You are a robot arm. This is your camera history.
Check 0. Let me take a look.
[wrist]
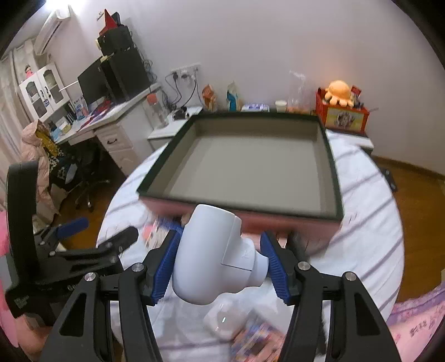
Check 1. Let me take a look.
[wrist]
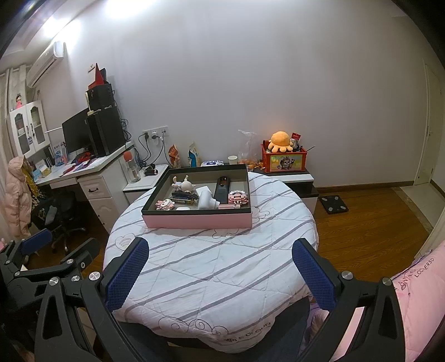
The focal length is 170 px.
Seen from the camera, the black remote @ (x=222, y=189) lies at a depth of 0.521 m.
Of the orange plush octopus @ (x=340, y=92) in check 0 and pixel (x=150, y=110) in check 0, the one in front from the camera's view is the orange plush octopus @ (x=340, y=92) in check 0.
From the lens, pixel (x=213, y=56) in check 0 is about 0.878 m away.
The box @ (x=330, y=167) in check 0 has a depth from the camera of 0.208 m.
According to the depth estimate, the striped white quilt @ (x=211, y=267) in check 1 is 0.319 m from the camera.
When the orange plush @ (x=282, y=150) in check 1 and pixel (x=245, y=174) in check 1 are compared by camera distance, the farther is the orange plush @ (x=282, y=150) in check 1.
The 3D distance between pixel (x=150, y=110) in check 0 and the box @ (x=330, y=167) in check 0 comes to 1.159 m.
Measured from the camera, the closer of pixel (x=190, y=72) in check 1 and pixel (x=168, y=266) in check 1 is pixel (x=168, y=266) in check 1.
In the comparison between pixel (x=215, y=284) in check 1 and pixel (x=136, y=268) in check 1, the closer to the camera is pixel (x=136, y=268) in check 1.
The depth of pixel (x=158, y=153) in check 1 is 1.452 m.
